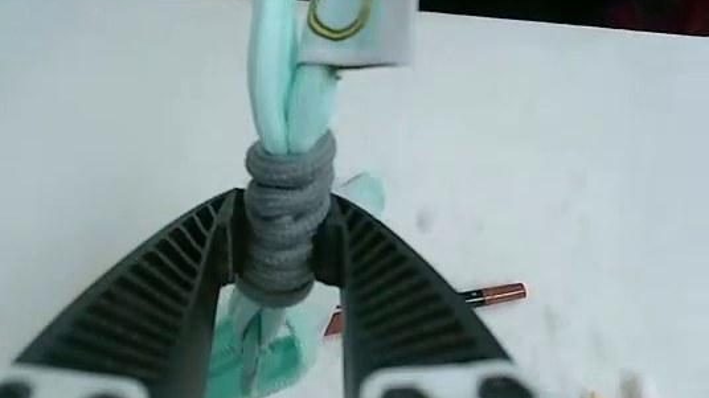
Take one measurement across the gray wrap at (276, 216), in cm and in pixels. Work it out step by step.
Actual span ≈ 1.6 cm
Opposite edges: (246, 214), (321, 221)
Apparent span = √((321 - 246)² + (221 - 214)²) = 75 px
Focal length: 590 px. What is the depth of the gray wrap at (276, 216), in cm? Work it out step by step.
Depth = focal length · actual span / apparent span = 590 · 1.6 / 75 = 12.6 cm
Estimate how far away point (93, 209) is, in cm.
42.6
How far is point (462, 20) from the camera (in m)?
0.50
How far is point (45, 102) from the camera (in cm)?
49.1
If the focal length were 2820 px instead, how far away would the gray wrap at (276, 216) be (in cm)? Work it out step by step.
Depth = focal length · actual span / apparent span = 2820 · 1.6 / 75 = 60.2 cm
